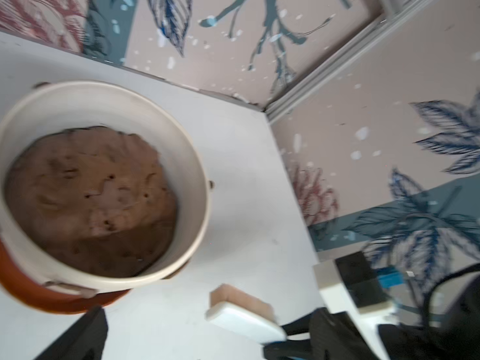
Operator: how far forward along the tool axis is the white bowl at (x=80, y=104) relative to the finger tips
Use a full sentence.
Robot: Looking down the gripper's axis, the fingertips are behind the white bowl by 7.7 inches.
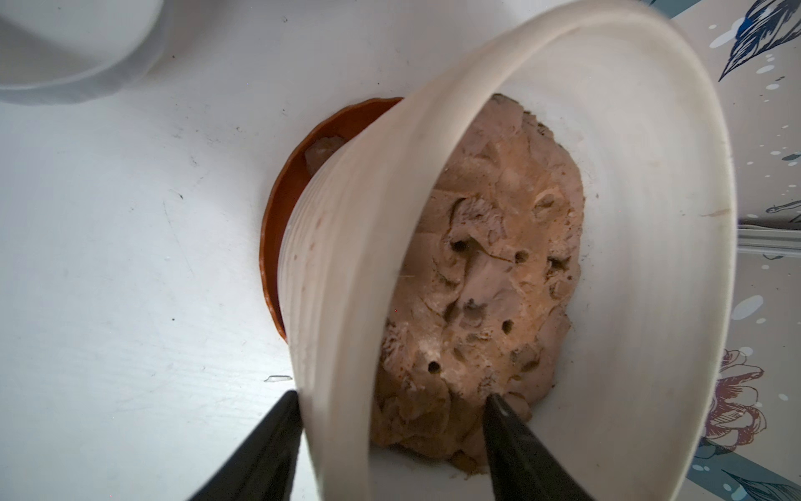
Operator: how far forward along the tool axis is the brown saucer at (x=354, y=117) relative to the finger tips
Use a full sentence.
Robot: Looking down the gripper's axis, the fingertips are behind the brown saucer by 6.5 inches.
